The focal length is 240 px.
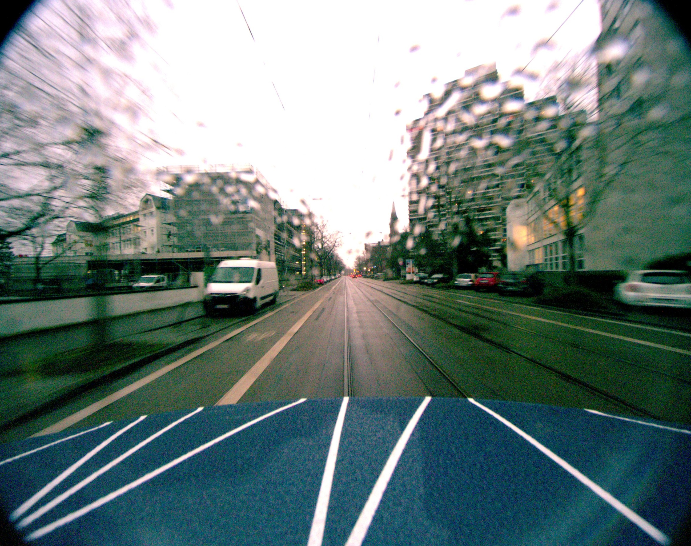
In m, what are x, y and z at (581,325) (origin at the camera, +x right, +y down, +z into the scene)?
(7.09, 1.49, 7.31)

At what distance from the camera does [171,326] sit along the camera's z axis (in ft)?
27.5

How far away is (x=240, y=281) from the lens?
10426mm

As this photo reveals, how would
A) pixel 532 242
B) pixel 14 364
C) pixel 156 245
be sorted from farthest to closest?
pixel 156 245
pixel 532 242
pixel 14 364

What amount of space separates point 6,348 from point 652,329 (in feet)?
55.6

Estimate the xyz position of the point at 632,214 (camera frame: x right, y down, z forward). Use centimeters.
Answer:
(2012, -430, 1709)

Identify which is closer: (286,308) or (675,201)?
(286,308)

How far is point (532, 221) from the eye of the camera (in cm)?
3262

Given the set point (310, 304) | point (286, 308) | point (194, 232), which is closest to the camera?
point (286, 308)

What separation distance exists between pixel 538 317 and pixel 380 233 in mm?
17029

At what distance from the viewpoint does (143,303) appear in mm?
10646

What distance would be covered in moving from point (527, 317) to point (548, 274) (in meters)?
19.4

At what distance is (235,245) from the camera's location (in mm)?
43877

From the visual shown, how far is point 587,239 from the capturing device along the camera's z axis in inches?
714

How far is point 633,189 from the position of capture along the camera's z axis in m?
17.0

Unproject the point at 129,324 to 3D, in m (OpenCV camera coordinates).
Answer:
(-7.83, 1.76, 8.73)

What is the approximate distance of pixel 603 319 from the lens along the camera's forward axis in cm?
798

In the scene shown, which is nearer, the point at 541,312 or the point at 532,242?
the point at 541,312

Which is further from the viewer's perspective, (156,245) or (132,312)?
(156,245)

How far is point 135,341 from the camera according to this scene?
258 inches

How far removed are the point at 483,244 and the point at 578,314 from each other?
892 inches

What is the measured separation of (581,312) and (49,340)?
1709 centimetres

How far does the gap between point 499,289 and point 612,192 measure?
12.3 metres
